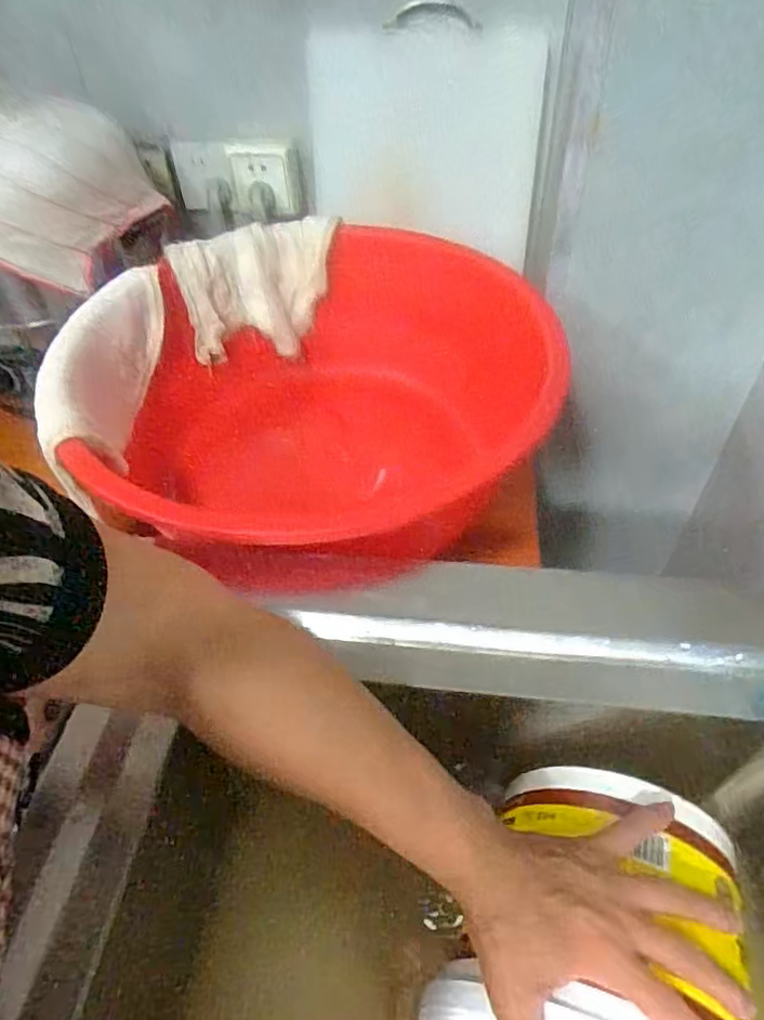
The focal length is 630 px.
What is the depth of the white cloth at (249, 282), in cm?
68.6
